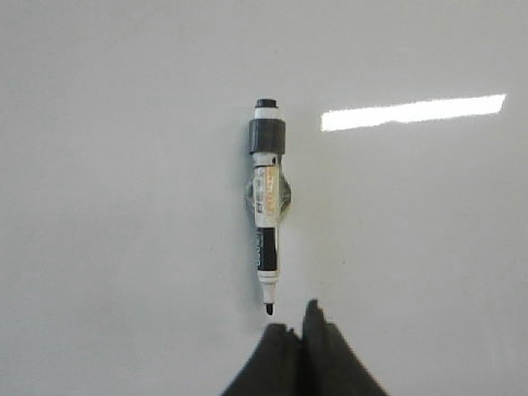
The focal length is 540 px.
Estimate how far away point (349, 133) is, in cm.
36.1
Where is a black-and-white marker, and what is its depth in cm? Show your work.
Position in the image: (267, 126)
Edges: (267, 99), (273, 312)
Size in the image = √((273 − 267)² + (312 − 99)²) = 213 px
Physical size ≈ 13.9 cm
Distance = focal length × physical size ÷ size in the image = 540 × 13.9 ÷ 213 = 35.2 cm
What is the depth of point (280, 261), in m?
0.37
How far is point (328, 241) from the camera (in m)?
0.37
